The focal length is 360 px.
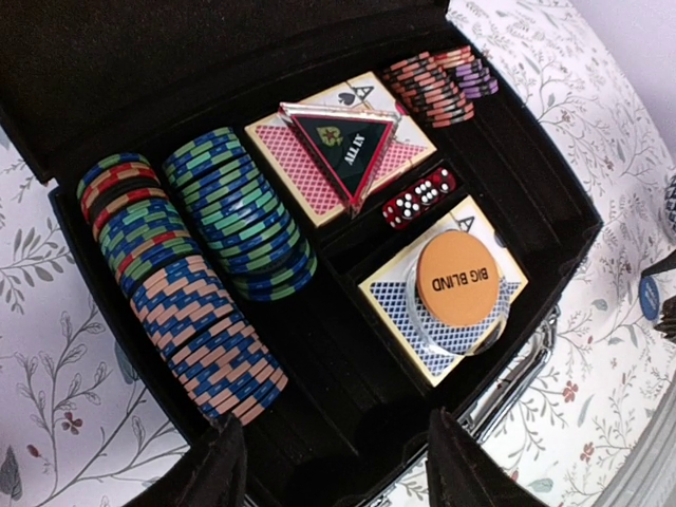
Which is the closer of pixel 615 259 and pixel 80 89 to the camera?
pixel 80 89

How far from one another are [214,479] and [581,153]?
1.252 ft

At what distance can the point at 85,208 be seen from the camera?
0.130 metres

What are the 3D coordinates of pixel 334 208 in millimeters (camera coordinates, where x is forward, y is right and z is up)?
(174, 0, 19)

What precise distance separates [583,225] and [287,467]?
25.2 cm

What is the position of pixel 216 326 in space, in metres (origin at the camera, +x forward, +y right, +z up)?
(0.129, -0.045, -0.029)

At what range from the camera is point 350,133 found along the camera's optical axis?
18.2 centimetres

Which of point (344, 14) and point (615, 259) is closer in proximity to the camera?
point (344, 14)

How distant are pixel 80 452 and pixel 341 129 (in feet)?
0.716

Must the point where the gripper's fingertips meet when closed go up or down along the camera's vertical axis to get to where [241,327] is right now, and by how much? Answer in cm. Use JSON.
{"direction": "up", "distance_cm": 2.1}

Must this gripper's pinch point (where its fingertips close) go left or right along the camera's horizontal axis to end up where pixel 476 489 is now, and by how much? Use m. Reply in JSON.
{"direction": "right", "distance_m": 0.028}

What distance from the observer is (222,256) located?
5.81 inches

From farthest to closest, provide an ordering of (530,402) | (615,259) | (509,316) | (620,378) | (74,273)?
(615,259), (620,378), (530,402), (509,316), (74,273)

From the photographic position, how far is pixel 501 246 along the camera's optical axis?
0.644 ft

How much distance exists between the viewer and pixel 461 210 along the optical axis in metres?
0.195

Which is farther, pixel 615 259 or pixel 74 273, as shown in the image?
pixel 615 259

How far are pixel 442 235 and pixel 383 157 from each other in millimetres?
53

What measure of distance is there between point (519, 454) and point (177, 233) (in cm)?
24.3

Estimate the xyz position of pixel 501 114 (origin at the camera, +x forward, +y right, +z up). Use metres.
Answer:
(0.236, 0.124, 0.100)

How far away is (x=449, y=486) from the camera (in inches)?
2.91

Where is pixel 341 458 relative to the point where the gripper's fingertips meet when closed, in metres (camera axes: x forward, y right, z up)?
(0.057, 0.003, -0.047)

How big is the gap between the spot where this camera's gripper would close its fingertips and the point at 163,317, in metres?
0.076

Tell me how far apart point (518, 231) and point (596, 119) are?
246mm

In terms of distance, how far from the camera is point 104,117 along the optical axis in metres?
0.138

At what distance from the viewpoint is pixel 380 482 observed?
0.433 ft

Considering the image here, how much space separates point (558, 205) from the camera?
0.233 m

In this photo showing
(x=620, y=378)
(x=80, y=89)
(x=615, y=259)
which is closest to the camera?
(x=80, y=89)
